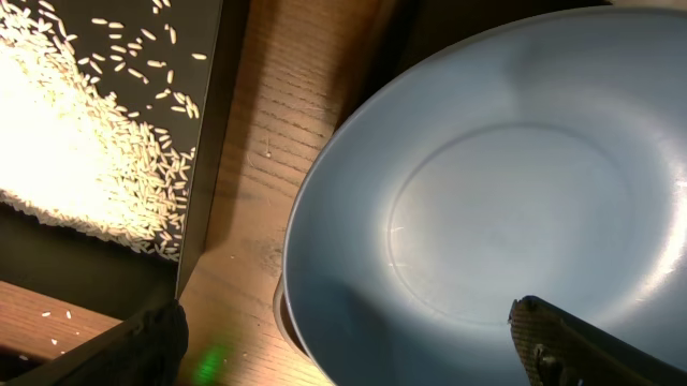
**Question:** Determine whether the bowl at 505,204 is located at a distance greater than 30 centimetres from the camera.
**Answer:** No

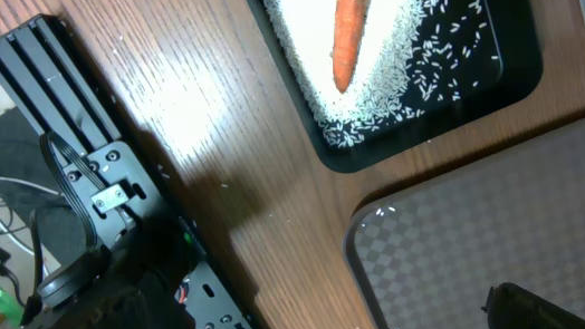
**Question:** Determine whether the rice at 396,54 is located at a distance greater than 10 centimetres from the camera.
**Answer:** Yes

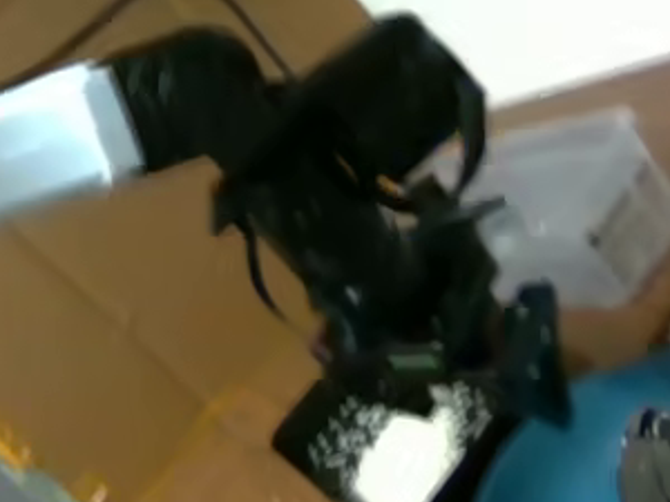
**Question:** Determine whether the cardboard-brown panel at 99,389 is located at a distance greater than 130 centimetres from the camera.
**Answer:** No

